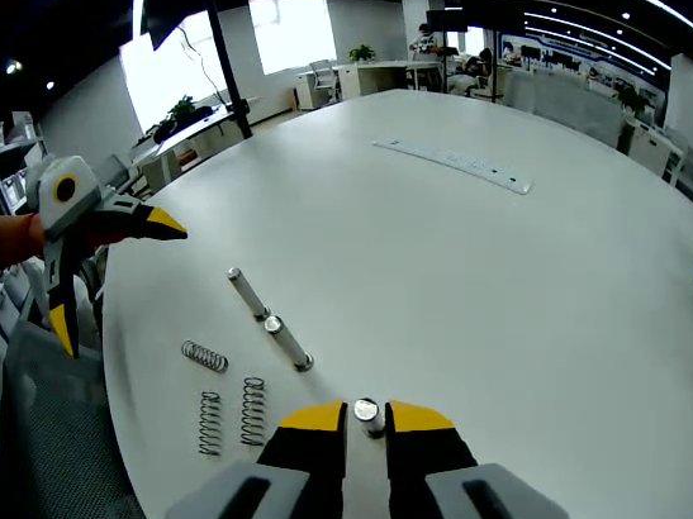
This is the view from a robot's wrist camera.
Operator: How far into the scene is the surface at [238, 384], counting from the camera? Tell me briefly.
Robot: I'd estimate 0.188 metres.
Operator: How far into the scene is the surface at [188, 338], counting from the camera? Tell me briefly.
Robot: I'd estimate 0.229 metres.
Operator: How far into the scene is the surface at [370, 406], counting from the camera? Tell me briefly.
Robot: I'd estimate 0.110 metres.
Operator: How far into the scene is the surface at [357, 252], counting from the camera? Tell me briefly.
Robot: I'd estimate 0.271 metres.
Operator: How far into the scene is the surface at [345, 300], counting from the camera? Tell me briefly.
Robot: I'd estimate 0.230 metres.
Operator: How far into the scene is the surface at [347, 289], counting from the camera? Tell me briefly.
Robot: I'd estimate 0.239 metres.
Operator: How far is the surface at [516, 209] from me, looking through this camera? Tell me briefly.
Robot: Depth: 0.283 metres.
